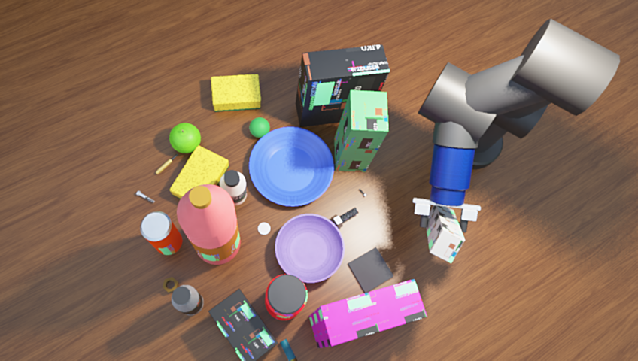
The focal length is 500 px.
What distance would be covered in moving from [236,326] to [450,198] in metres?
0.431

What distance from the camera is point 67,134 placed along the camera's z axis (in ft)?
3.412

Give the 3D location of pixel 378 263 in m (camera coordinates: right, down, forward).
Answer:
(0.119, 0.168, 1.015)

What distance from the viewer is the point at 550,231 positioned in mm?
1085

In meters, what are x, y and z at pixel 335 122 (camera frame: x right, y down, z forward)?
(0.036, -0.129, 1.110)

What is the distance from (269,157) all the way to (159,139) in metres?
0.235

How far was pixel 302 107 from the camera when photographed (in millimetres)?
1019

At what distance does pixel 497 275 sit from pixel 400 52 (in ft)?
1.817

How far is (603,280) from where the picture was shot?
106.1cm

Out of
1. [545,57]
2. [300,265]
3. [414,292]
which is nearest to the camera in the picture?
[545,57]

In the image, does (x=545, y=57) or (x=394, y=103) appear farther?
(x=394, y=103)

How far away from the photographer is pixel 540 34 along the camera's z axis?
70.3 centimetres

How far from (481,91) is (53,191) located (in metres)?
0.823

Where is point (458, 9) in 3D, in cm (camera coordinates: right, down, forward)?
(34.9, -42.8, 125.6)

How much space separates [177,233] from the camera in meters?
0.937

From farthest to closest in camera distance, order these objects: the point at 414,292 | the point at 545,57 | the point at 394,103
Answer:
the point at 394,103
the point at 414,292
the point at 545,57

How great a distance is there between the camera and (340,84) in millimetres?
951

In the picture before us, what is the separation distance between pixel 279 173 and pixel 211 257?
0.786ft

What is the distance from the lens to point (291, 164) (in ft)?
3.501

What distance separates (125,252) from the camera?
974 mm

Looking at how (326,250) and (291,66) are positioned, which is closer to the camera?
(326,250)

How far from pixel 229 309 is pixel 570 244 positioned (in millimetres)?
729

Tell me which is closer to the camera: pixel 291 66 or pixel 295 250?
pixel 295 250
